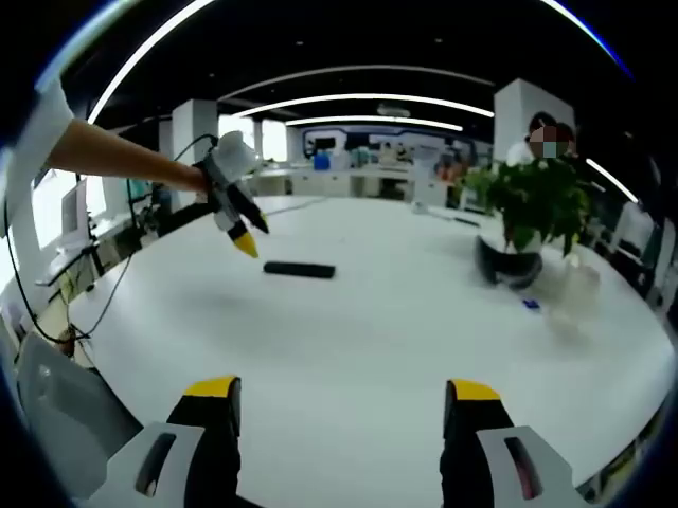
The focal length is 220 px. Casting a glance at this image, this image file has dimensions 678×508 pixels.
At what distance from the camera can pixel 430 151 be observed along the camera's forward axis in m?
3.564

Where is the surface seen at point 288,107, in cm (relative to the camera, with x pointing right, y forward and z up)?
(-126.3, 424.2, 398.3)

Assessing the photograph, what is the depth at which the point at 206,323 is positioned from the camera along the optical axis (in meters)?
0.312

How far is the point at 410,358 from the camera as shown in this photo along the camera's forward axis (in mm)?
265

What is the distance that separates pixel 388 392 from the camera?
0.223 metres

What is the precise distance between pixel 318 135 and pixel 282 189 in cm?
273.8

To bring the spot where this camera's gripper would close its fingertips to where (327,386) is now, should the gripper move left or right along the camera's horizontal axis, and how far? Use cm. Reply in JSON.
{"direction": "left", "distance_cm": 2.6}

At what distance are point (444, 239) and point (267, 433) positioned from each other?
0.650m

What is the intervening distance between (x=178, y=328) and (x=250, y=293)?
0.150 m

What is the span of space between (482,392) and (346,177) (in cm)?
280.1

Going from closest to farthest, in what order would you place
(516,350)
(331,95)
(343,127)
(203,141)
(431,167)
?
(516,350) → (431,167) → (203,141) → (331,95) → (343,127)

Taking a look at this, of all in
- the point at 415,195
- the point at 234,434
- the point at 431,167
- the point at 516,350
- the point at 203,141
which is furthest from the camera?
the point at 203,141

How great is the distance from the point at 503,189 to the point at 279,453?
2.018 feet

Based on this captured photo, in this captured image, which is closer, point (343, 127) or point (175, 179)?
point (175, 179)

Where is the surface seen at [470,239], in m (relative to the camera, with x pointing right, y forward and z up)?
(0.422, 0.638, 0.106)

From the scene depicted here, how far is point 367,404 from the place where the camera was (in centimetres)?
21.0

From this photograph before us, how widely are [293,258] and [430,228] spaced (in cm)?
48.2

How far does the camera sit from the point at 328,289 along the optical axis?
1.320ft

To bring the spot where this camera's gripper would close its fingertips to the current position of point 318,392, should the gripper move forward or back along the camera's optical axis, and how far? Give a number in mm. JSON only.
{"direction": "forward", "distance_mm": 96}

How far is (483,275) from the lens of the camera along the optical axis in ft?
1.451

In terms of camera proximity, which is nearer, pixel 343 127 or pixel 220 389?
pixel 220 389

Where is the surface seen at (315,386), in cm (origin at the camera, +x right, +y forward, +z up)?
(-2.9, 23.1, -13.0)

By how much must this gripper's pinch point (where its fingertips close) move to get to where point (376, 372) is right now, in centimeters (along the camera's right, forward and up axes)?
(3.1, 12.1, -6.5)

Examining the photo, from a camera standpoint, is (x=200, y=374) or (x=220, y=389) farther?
(x=200, y=374)

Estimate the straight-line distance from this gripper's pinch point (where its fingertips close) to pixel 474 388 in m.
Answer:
0.069

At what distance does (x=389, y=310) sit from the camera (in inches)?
13.78

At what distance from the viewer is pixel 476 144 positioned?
12.298 ft
